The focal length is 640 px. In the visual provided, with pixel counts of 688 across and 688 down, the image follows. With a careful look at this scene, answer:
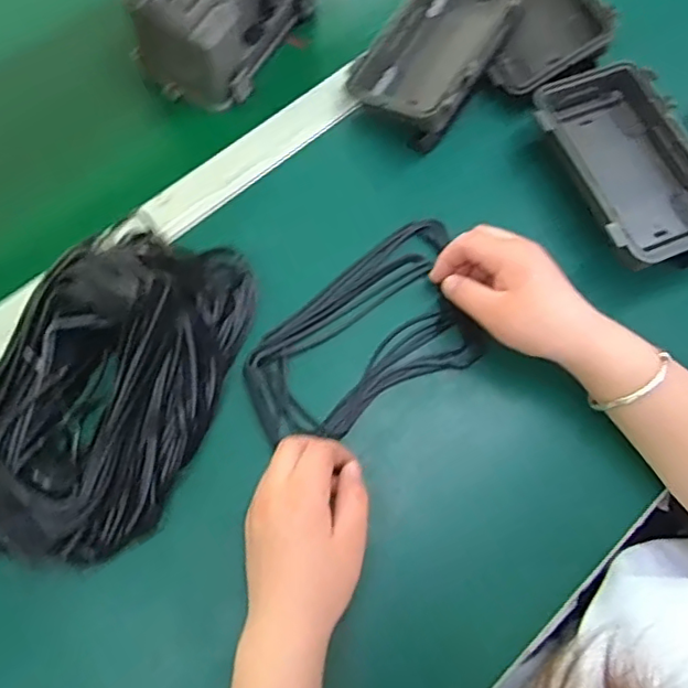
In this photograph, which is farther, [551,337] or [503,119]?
[503,119]

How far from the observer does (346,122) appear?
55.5 cm

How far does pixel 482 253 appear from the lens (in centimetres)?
45.0

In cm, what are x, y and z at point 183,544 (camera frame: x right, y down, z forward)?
(-10.8, 13.5, 43.7)

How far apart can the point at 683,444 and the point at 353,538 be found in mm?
230

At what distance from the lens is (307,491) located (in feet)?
1.266

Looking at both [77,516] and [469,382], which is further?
[469,382]

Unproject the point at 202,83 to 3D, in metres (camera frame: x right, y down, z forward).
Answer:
(-0.123, -0.227, 0.560)

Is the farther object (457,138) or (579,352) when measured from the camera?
(457,138)

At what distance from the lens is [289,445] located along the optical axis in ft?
1.370

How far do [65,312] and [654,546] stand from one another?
17.78 inches

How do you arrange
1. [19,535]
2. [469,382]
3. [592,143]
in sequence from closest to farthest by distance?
[19,535] < [469,382] < [592,143]

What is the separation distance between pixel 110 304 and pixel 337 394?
0.582 ft

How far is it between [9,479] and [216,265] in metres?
0.198

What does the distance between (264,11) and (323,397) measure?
13.88 inches

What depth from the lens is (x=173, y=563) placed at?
434 millimetres

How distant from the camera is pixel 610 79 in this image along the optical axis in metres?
0.532

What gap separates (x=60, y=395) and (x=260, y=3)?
369 mm

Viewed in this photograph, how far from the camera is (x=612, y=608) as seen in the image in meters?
0.317

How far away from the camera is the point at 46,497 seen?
16.03 inches

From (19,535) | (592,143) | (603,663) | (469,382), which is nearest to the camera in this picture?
(603,663)

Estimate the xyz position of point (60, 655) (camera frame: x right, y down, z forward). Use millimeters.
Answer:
(-182, 200, 419)

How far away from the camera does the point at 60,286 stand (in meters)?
0.459
